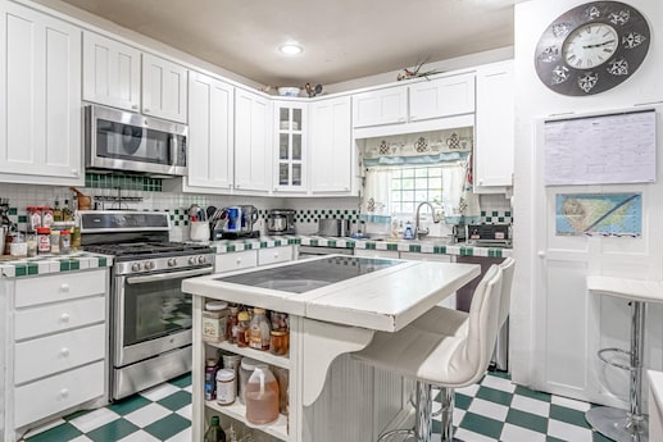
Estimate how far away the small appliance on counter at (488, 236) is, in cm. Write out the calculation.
Endpoints: (466, 233), (511, 235)
Real size ≈ 34.8 cm
Size in the image = √((511 - 466)² + (235 - 233)²) = 45 px
Focal length ≈ 390 px
Depth = focal length × real size / size in the image = 390 × 34.8 / 45 = 301.6 cm
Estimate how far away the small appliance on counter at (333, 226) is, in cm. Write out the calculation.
Endpoints: (318, 227), (349, 228)
Real size ≈ 32.6 cm
Size in the image = √((349 - 318)² + (228 - 227)²) = 31 px
Depth = focal length × real size / size in the image = 390 × 32.6 / 31 = 410.1 cm
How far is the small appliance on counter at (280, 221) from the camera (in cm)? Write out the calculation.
Endpoints: (265, 220), (295, 220)
Real size ≈ 32.4 cm
Size in the image = 295 - 265 = 30 px
Depth = focal length × real size / size in the image = 390 × 32.4 / 30 = 421.2 cm
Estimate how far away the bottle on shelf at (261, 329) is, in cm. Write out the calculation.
Endpoints: (260, 308), (259, 350)
Real size ≈ 14.9 cm
Size in the image = √((260 - 259)² + (350 - 308)²) = 42 px
Depth = focal length × real size / size in the image = 390 × 14.9 / 42 = 138.4 cm
